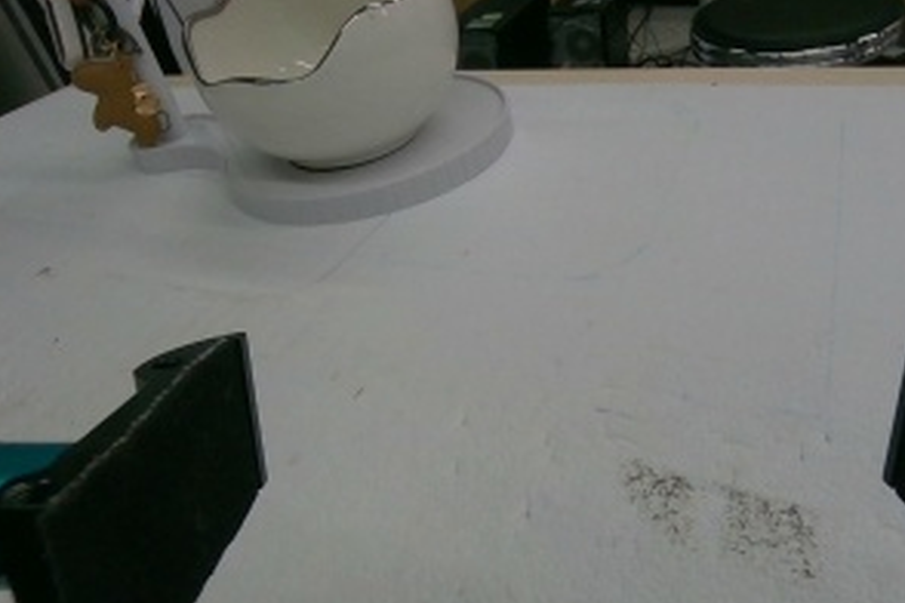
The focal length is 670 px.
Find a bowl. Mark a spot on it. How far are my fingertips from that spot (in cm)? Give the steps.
Where the fingertips would meet: at (554, 370), depth ≈ 11.2 cm
Bowl: at (358, 19), depth ≈ 28.7 cm
Forward = object depth - fingertip depth = 28.7 - 11.2 = 17.5 cm
Right of the fingertips ≈ -7.0 cm
Down from the fingertips ≈ -14.1 cm
Distance = √(forward² + right² + down²) = √(17.5² + (-7.0)² + (-14.1)²) = 23.5 cm
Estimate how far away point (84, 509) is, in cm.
6.0
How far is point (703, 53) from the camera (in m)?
1.048
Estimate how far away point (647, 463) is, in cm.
19.2
